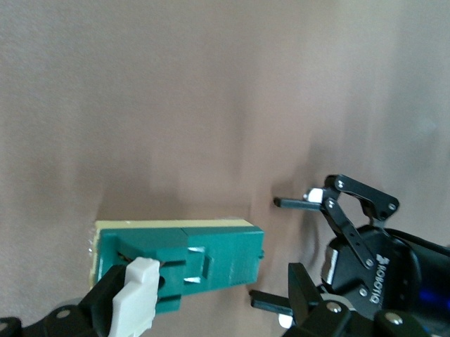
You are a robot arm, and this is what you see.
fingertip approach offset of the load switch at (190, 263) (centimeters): 1.3
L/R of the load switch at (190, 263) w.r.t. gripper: left
